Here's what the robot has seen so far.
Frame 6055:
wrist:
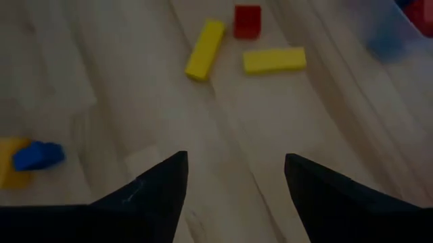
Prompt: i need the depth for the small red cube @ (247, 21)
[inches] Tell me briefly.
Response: 10.1 inches from the camera.

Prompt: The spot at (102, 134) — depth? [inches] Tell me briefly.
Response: 10.6 inches.

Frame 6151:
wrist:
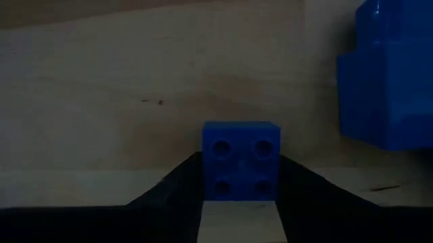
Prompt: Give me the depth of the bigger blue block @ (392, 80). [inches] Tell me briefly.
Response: 2.9 inches.

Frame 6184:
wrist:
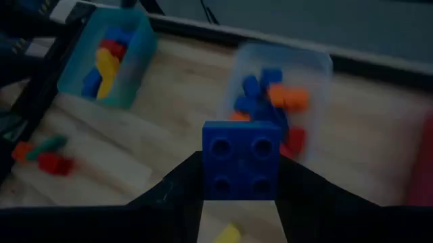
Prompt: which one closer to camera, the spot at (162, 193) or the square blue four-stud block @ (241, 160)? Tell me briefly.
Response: That's the spot at (162, 193).

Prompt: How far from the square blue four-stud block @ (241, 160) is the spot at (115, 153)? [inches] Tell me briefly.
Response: Roughly 14.5 inches in a straight line.

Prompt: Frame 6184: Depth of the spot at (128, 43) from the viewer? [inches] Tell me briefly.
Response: 17.3 inches or so.

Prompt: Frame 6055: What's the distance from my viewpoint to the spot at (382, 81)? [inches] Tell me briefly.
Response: Around 10.3 inches.

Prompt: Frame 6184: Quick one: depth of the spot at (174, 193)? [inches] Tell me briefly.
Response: It's 2.6 inches away.

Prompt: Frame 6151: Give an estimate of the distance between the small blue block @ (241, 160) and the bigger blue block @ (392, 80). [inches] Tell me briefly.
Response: About 2.4 inches.

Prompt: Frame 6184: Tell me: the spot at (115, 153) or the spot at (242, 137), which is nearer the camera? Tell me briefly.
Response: It's the spot at (242, 137).

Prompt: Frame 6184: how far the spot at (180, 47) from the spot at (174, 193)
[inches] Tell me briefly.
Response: The distance is about 16.1 inches.

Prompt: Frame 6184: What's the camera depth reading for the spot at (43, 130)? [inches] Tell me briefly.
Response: Around 18.3 inches.

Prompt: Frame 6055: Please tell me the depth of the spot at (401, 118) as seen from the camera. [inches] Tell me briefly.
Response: Roughly 10.0 inches from the viewpoint.

